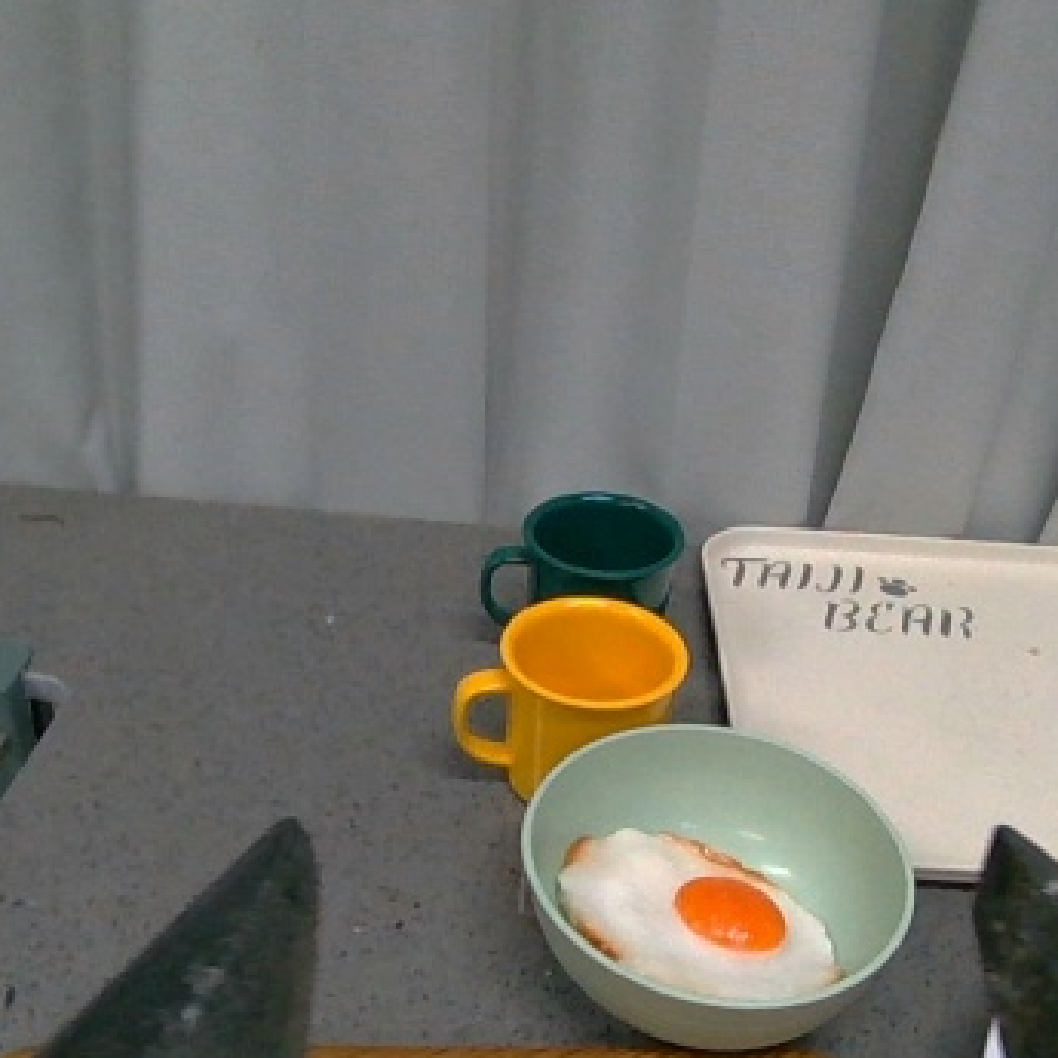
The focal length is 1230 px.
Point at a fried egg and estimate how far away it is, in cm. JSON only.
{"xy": [697, 918], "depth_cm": 43.5}
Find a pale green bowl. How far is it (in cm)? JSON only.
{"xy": [734, 786], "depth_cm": 47.7}
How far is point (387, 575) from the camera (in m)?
0.680
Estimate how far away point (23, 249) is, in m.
0.661
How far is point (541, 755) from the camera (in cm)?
49.6
